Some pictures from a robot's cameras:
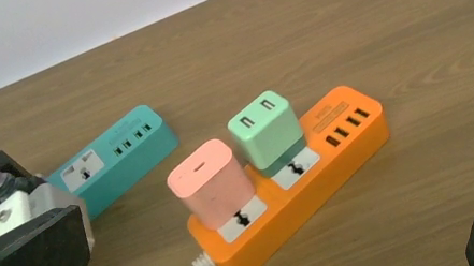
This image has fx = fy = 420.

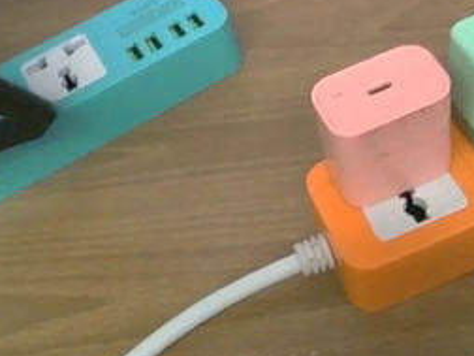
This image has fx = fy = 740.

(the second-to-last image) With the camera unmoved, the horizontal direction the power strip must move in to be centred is right.
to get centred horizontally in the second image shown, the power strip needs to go right.
